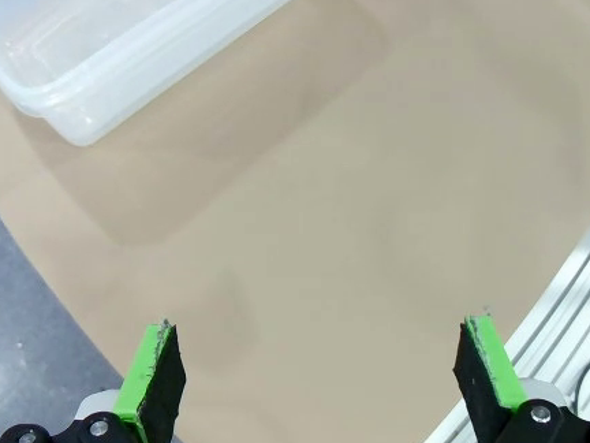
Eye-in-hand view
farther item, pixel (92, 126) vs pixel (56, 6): pixel (56, 6)
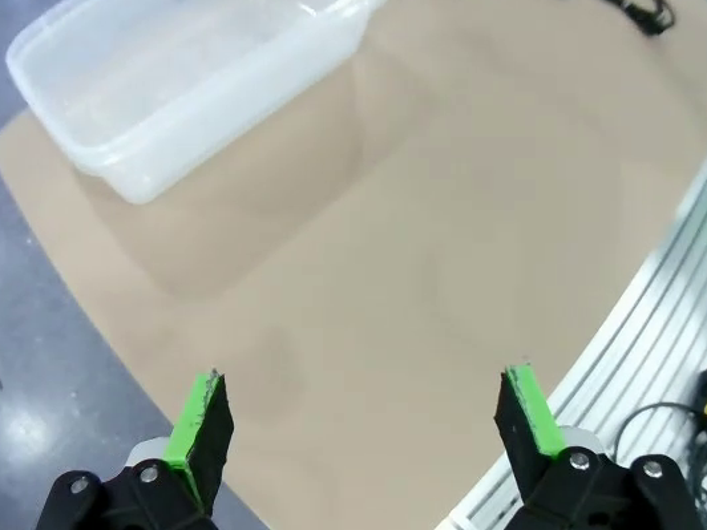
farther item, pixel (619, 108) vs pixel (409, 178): pixel (619, 108)
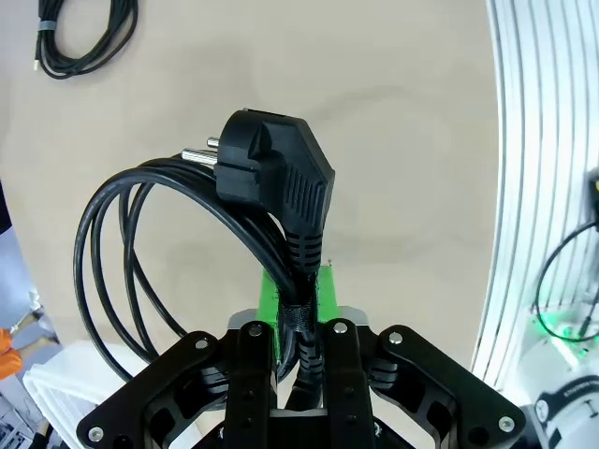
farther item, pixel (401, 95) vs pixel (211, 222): pixel (211, 222)
